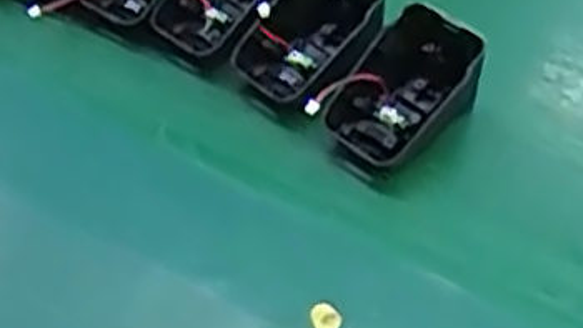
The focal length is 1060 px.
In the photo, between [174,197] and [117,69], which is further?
[117,69]

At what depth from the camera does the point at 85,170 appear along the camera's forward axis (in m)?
0.453

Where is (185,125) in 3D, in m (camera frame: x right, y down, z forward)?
(-0.046, -0.017, 0.465)

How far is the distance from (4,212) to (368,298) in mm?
155

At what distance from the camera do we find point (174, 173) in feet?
1.477

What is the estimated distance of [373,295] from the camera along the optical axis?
40.1cm

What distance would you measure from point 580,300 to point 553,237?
3.2cm

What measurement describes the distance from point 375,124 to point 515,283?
91 mm

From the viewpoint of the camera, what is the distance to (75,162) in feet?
1.497

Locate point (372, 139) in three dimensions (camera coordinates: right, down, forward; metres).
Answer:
(0.034, -0.011, 0.446)

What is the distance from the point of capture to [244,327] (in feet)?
1.286

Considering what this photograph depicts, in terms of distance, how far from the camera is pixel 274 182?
1.462 ft

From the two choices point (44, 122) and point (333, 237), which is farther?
point (44, 122)

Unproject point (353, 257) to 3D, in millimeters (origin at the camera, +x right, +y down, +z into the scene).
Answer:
(25, 37, 417)

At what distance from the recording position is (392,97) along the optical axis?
17.73 inches

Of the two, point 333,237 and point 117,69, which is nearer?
point 333,237

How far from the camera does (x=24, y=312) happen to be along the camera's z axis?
40.4 centimetres

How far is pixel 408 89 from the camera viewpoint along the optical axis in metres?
0.451

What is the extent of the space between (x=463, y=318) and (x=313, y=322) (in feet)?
0.184

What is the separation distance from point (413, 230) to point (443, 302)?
0.039 metres

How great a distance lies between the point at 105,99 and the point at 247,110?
67mm
